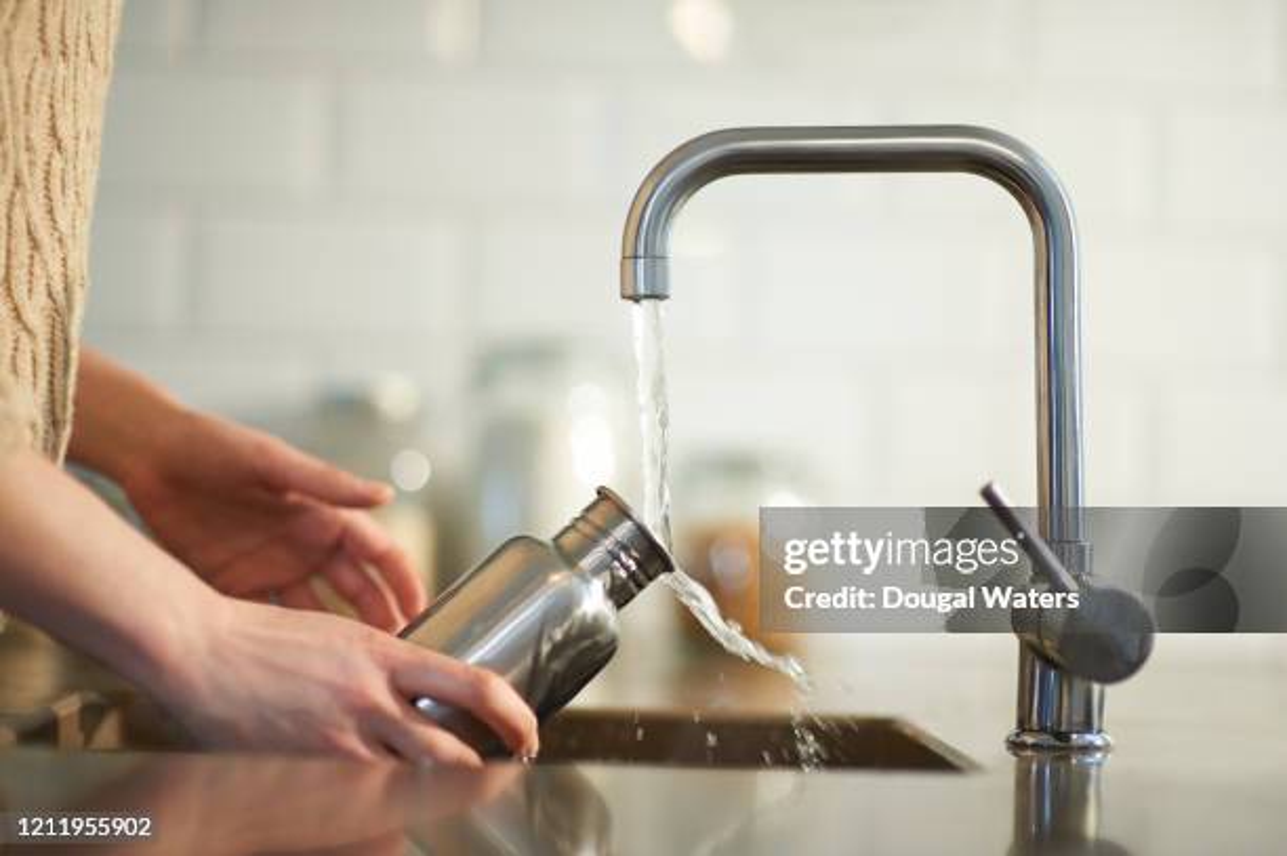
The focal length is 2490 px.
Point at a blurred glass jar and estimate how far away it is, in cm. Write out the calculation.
Location: (543, 438)
Edges: (470, 564), (583, 350)
Apparent span = sqrt((583 - 470)^2 + (564 - 350)^2) = 242 px
Real span ≈ 19.7 cm
Depth = focal length * real span / apparent span = 2490 * 19.7 / 242 = 202.7 cm
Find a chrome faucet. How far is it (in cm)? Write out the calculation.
Location: (1058, 329)
Edges: (802, 131), (1109, 741)
Apparent span = sqrt((1109 - 802)^2 + (741 - 131)^2) = 683 px
Real span ≈ 33.3 cm
Depth = focal length * real span / apparent span = 2490 * 33.3 / 683 = 121.4 cm
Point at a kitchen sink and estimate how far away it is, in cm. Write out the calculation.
Location: (745, 739)
Edges: (543, 735), (972, 764)
Apparent span = sqrt((972 - 543)^2 + (764 - 735)^2) = 430 px
Real span ≈ 25.6 cm
Depth = focal length * real span / apparent span = 2490 * 25.6 / 430 = 148.2 cm
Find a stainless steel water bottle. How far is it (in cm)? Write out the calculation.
Location: (541, 610)
Edges: (421, 711), (644, 526)
Apparent span = sqrt((644 - 421)^2 + (711 - 526)^2) = 290 px
Real span ≈ 14.0 cm
Depth = focal length * real span / apparent span = 2490 * 14.0 / 290 = 120.2 cm
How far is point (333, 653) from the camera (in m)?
1.122
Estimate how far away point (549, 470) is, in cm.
200.3
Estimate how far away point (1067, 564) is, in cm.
119.7
